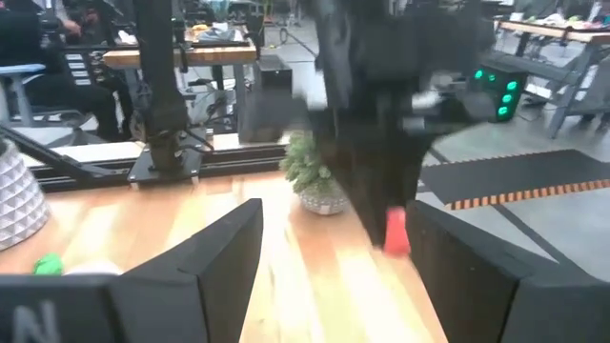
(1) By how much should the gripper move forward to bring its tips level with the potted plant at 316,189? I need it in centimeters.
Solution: Approx. 31.7 cm.
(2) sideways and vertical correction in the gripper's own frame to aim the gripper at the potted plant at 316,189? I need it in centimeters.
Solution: Right: 0.7 cm; down: 13.0 cm.
